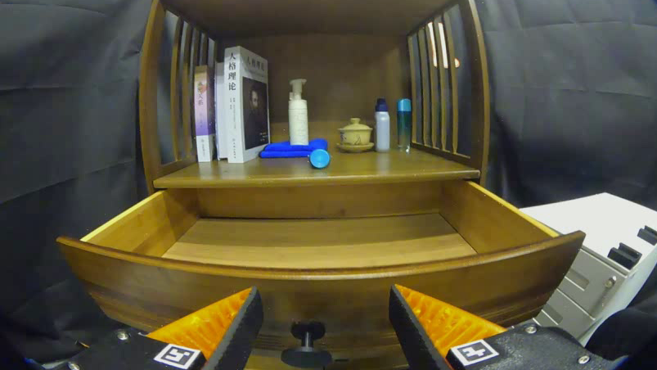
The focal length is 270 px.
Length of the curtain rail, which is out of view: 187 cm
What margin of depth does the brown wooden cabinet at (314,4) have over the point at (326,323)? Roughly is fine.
0.25 m
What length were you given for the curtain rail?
The curtain rail is 187 cm long.
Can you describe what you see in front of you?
I see a brown wooden cabinet with an open, empty drawer below a shelf. The shelf holds some books, a white pump bottle, a blue cloth, a lidded cup on a saucer and a couple of other bottles. Dark fabric hangs behind the cabinet, and there is a white and grey unit with drawers on the right.
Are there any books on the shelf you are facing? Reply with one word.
Yes
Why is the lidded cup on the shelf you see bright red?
It's not red; it's yellowish.
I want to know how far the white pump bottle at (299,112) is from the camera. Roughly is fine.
0.58 m
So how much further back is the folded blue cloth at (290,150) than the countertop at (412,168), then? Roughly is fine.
0.15 m
